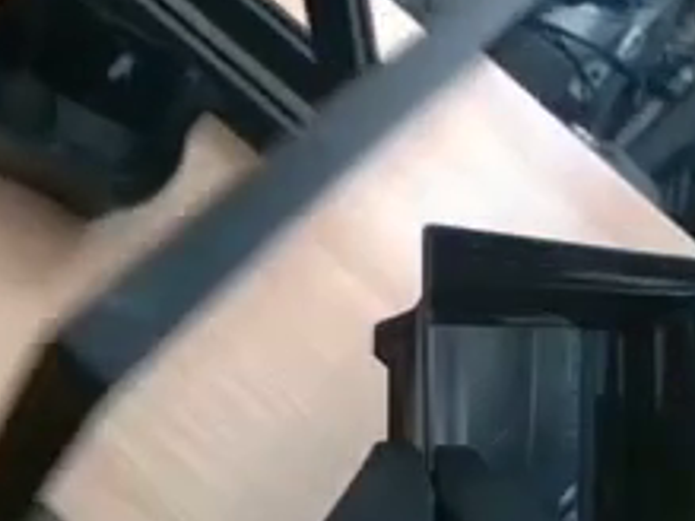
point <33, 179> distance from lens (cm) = 36.8
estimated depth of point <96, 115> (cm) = 39.8
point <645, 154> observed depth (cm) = 186.5
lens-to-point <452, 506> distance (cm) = 8.6
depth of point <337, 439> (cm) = 17.7
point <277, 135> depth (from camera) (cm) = 45.1
